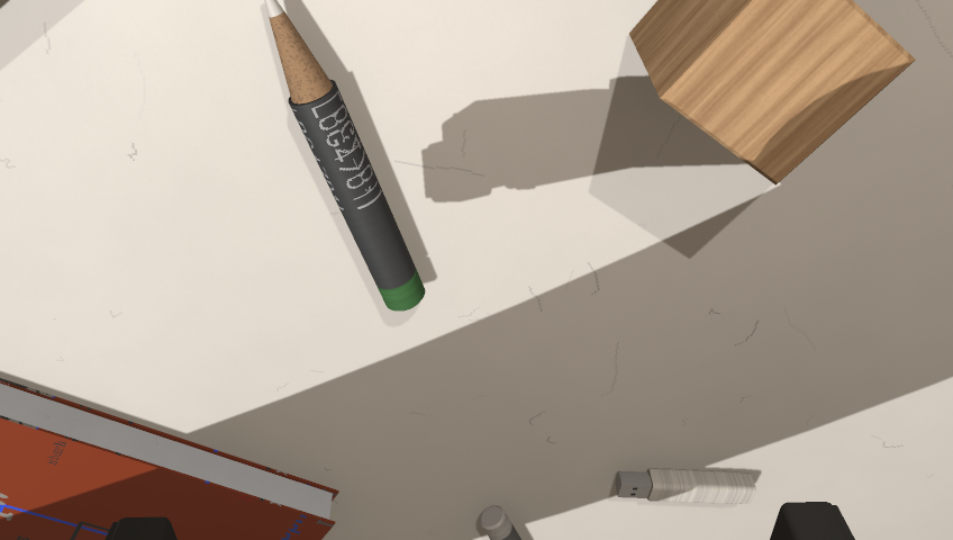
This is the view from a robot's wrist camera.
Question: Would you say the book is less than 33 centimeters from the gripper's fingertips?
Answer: Yes

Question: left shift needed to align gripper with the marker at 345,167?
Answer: Yes

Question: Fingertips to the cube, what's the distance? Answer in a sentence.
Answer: The cube lies roughly 11.2 centimeters from the fingertips.

